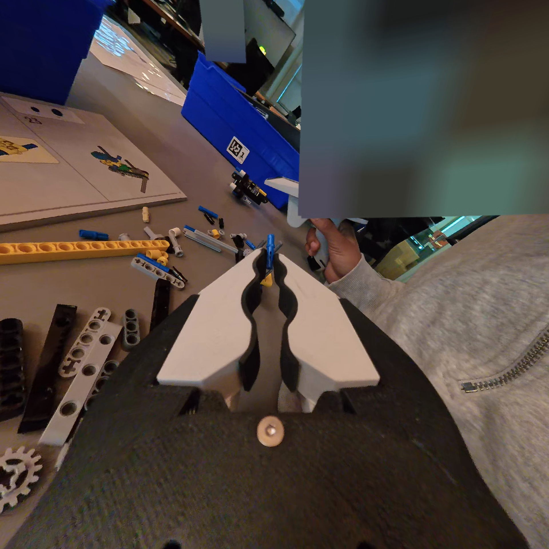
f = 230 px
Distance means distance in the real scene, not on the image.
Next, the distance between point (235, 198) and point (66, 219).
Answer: 24.4 cm
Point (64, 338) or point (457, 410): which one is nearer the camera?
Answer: point (64, 338)
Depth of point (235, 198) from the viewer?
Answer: 36.9 cm
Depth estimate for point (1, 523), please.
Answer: 7.3 cm
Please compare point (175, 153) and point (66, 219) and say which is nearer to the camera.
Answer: point (66, 219)
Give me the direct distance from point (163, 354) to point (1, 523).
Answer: 7.6 cm
